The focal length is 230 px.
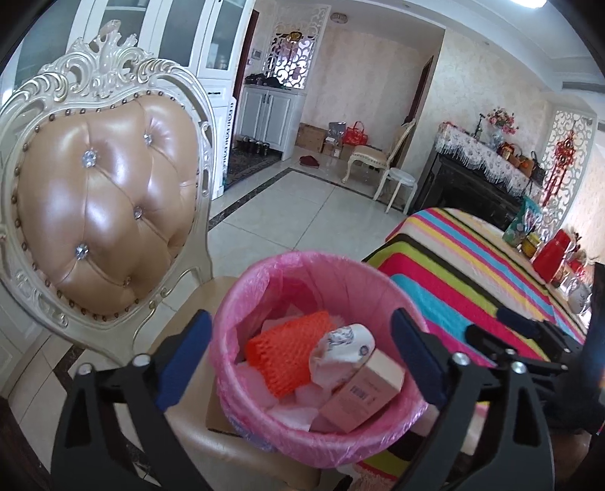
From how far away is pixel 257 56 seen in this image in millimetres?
2386

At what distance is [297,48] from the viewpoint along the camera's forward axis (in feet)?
7.69

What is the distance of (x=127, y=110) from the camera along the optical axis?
254mm

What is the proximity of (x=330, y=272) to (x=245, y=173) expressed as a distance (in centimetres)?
237.6

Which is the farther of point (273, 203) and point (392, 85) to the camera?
point (392, 85)

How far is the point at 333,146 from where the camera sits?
3713 mm

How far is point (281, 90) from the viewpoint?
2.52 meters

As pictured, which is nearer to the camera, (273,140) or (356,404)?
(356,404)

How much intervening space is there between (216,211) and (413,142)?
2.29 metres

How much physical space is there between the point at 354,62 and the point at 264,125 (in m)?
2.09

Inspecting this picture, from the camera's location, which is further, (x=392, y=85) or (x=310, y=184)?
(x=392, y=85)

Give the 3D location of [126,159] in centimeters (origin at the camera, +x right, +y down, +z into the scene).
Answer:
(-27.1, -13.7, 26.4)

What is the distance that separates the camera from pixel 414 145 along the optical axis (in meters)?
2.34

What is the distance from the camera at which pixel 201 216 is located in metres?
0.55

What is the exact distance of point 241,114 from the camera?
2.82 metres

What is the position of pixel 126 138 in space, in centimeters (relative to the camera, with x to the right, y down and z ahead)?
(-27.5, -17.3, 25.7)

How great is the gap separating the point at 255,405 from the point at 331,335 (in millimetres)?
114

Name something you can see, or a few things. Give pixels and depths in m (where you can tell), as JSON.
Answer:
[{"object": "orange foam net", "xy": [287, 355]}, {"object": "white crumpled wrapper", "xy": [340, 348], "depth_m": 0.229}, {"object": "red container", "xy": [548, 257]}, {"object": "pink bag", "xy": [242, 302], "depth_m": 0.225}, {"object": "pale pink box", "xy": [363, 393], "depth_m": 0.217}]
